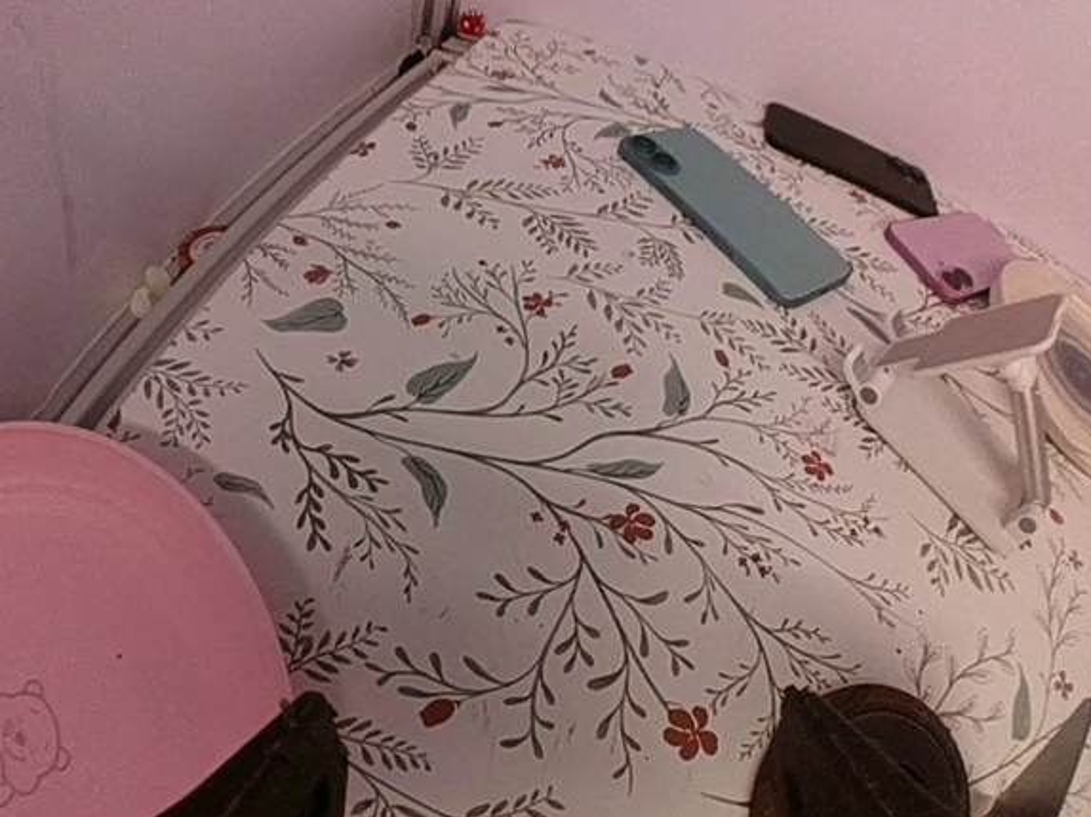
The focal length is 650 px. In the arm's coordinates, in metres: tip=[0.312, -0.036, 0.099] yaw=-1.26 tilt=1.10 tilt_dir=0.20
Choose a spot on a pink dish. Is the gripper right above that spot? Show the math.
Pink dish: pixel (117, 654)
Spot straight below the gripper: (489, 770)
Gap right in the picture ≈ -0.117 m
Gap up in the picture ≈ 0.018 m
Picture right, in the arm's axes = (cos(yaw), sin(yaw)) = (cos(-1.26), sin(-1.26)) = (0.306, -0.952)
Picture up, in the arm's axes = (-sin(yaw), cos(yaw)) = (0.952, 0.306)
Move = gap right · picture right + gap up · picture up = -0.117 · (0.306, -0.952) + 0.018 · (0.952, 0.306) = (-0.019, 0.117) m
Target = tip + move = (0.312, -0.036) + (-0.019, 0.117) = (0.293, 0.081) m
Distance to move = √((-0.019)² + 0.117²) = 0.119 m
Lined up (within 0.02 m)? 0.119 ≥ 0.02, so no
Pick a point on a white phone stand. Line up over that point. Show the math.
White phone stand: pixel (992, 482)
Spot straight below the gripper: (489, 770)
Gap right in the picture ≈ 0.237 m
Gap up in the picture ≈ 0.116 m
Picture right, in the arm's axes = (cos(yaw), sin(yaw)) = (cos(-1.26), sin(-1.26)) = (0.306, -0.952)
Picture up, in the arm's axes = (-sin(yaw), cos(yaw)) = (0.952, 0.306)
Move = gap right · picture right + gap up · picture up = 0.237 · (0.306, -0.952) + 0.116 · (0.952, 0.306) = (0.183, -0.190) m
Target = tip + move = (0.312, -0.036) + (0.183, -0.190) = (0.495, -0.226) m
Distance to move = √(0.183² + (-0.190)²) = 0.264 m
Lined up to begin with (within 0.02 m)? 0.264 ≥ 0.02, so no
